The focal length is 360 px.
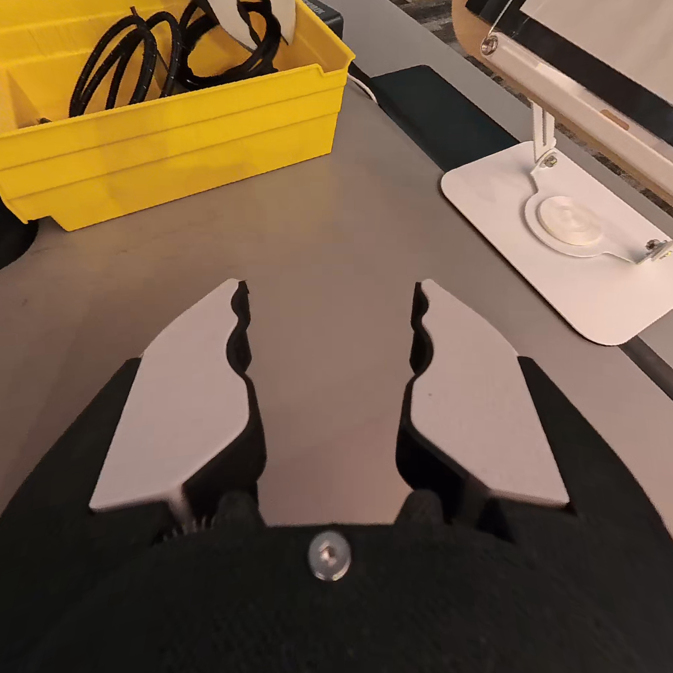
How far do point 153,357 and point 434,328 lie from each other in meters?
0.073

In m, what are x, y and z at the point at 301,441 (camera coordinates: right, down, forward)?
(-0.024, 0.069, 0.255)

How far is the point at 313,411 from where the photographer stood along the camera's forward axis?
0.867 ft

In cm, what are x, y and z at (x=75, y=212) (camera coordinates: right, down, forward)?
(-22.0, -10.7, 29.5)

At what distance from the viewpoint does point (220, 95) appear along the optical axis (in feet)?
0.851

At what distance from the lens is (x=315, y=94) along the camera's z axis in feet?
0.978

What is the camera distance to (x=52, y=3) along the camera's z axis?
0.310m

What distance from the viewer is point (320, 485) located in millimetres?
245

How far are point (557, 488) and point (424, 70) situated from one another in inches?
22.10

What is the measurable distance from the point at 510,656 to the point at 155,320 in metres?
0.292

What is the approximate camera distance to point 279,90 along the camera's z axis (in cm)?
27.9

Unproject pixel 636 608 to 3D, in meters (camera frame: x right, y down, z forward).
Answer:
(0.040, 0.036, 0.053)

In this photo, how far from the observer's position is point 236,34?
0.316 meters

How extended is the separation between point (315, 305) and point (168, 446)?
23.3cm

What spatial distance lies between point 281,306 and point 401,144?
24.6 centimetres

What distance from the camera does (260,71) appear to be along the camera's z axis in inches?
13.16

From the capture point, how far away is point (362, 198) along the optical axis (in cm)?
35.4

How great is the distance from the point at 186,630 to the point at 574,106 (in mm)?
286
